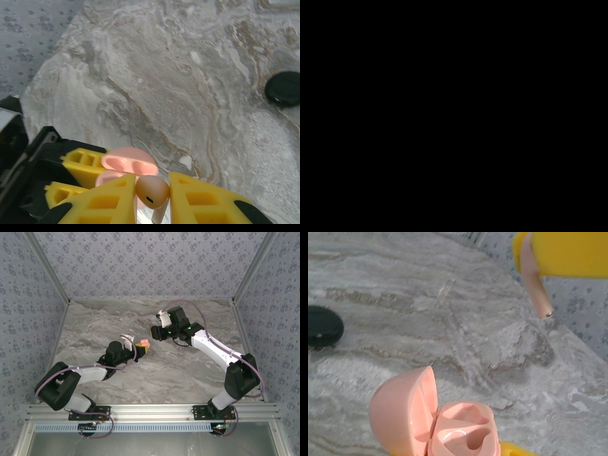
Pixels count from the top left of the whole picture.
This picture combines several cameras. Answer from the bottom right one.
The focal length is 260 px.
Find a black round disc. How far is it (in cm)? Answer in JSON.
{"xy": [315, 326], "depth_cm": 24.8}
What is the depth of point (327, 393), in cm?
22.8
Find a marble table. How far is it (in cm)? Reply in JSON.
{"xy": [442, 302], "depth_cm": 42.3}
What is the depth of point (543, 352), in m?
0.468
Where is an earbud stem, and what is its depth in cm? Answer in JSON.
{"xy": [538, 287], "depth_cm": 9.9}
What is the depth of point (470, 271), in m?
0.567
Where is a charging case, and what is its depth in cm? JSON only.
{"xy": [465, 448], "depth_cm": 7.7}
